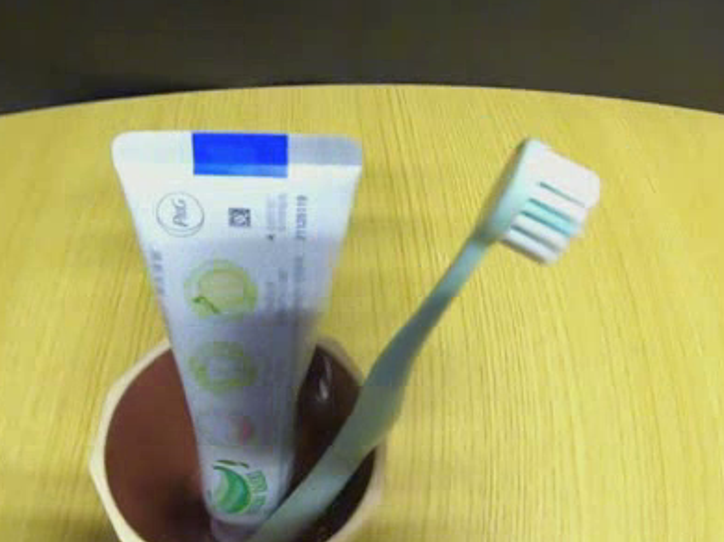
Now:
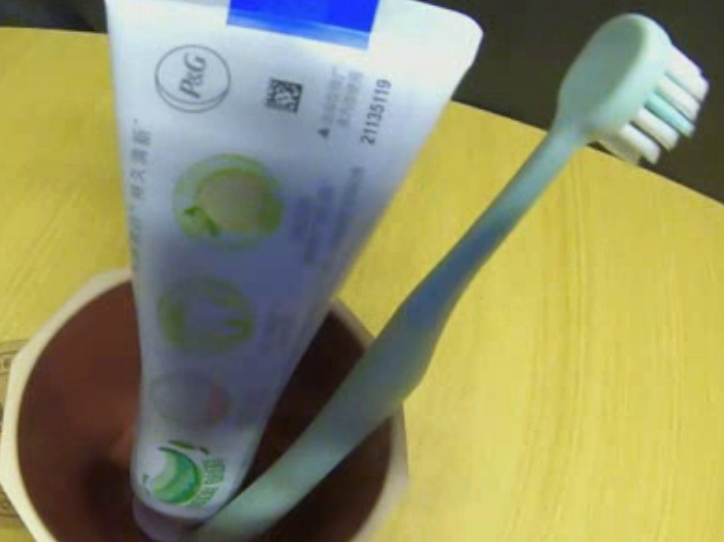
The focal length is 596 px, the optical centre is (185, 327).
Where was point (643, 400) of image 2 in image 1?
[522, 322]
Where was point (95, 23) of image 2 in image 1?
out of view
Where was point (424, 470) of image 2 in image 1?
hidden
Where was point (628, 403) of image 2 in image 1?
[505, 330]
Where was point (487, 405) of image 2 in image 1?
hidden
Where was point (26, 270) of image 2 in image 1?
out of view
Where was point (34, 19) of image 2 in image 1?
out of view
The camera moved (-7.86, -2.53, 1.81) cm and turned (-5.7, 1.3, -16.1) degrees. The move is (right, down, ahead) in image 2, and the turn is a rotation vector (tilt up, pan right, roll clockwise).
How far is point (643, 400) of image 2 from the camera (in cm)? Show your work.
In image 1: (522, 322)
Lens distortion: too large to triangulate
Depth: about 23.2 cm
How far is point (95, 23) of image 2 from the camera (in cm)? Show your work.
In image 1: out of view, so can't triangulate
Depth: about 37.8 cm
